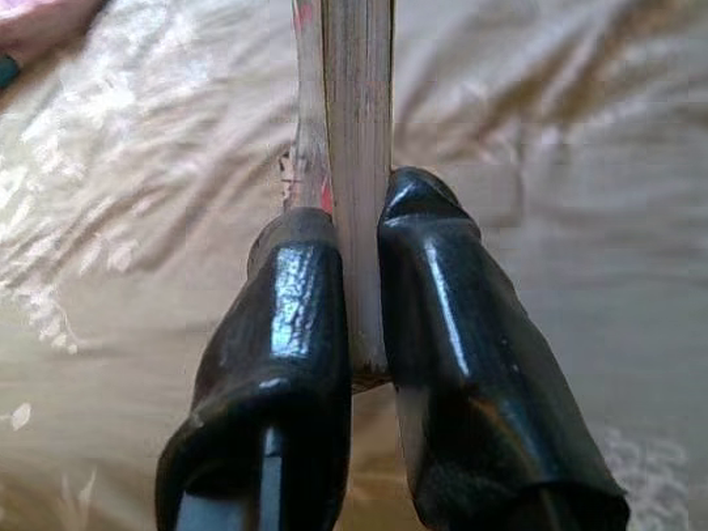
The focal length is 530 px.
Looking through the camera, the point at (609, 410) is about 24.4 centimeters away.
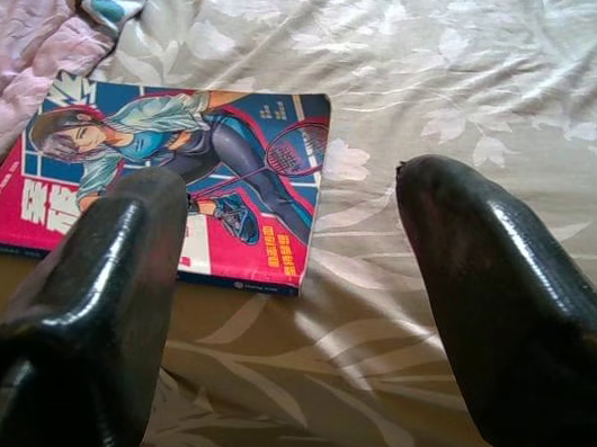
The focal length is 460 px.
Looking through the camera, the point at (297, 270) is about 25.0 centimeters away.
